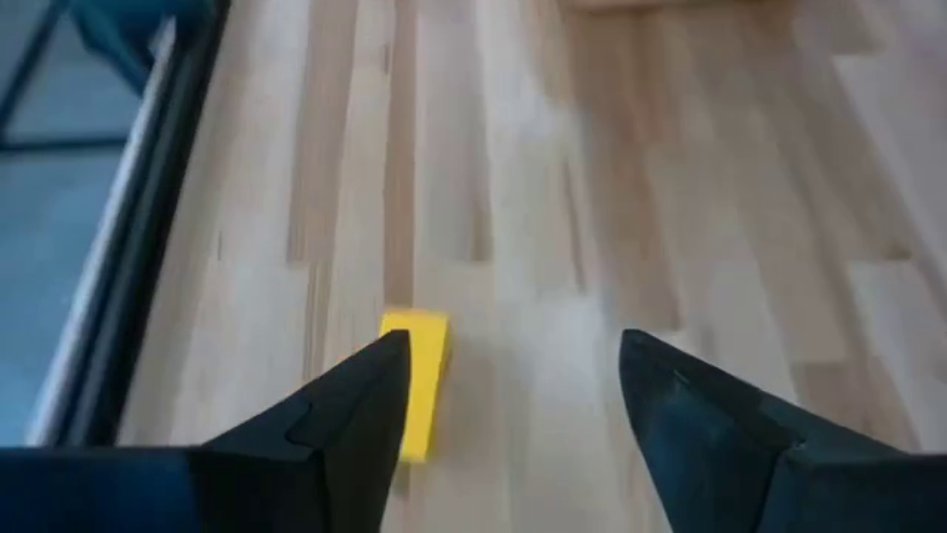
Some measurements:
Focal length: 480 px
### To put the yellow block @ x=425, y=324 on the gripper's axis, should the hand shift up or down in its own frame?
down

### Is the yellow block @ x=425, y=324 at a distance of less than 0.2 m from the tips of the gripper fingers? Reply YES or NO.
YES

